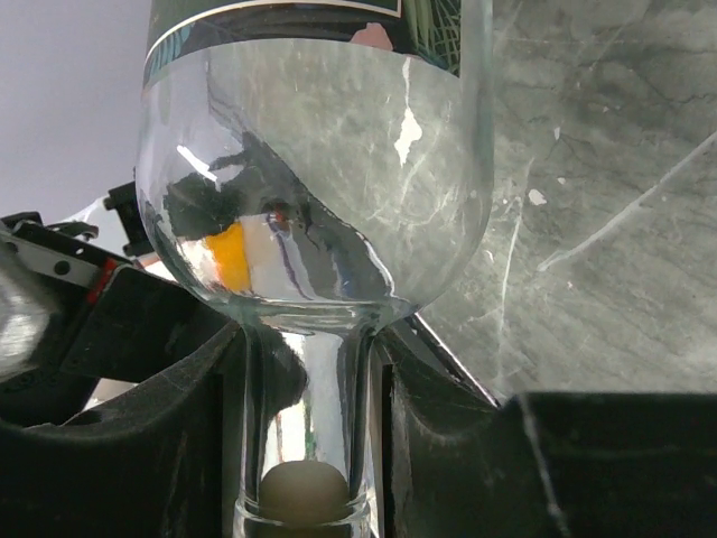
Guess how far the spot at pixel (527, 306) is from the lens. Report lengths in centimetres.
22.9
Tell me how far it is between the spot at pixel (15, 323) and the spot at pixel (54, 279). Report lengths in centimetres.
9.0
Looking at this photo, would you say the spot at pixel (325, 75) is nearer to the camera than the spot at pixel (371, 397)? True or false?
true
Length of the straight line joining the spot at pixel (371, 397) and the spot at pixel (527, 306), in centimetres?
13.3
